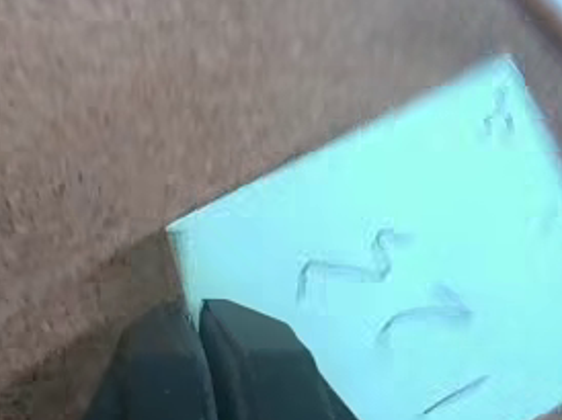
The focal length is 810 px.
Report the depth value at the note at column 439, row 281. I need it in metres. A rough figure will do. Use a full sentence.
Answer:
Along the camera's viewing axis, the note at column 439, row 281 is 0.14 metres out.
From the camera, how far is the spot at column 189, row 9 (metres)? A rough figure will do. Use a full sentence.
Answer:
The camera is separated from the spot at column 189, row 9 by 0.17 metres.
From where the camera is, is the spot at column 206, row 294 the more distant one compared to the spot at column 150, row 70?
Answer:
Nope
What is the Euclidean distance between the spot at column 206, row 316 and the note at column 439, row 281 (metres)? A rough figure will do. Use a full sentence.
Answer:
A straight line from the spot at column 206, row 316 to the note at column 439, row 281 would be 0.05 metres long.
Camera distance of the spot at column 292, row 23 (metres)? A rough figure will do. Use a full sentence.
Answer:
In this image, the depth of the spot at column 292, row 23 is roughly 0.19 metres.
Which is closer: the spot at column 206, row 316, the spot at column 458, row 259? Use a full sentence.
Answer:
Looking at the spot at column 206, row 316 and the spot at column 458, row 259, what sits nearer the lens is the spot at column 206, row 316.
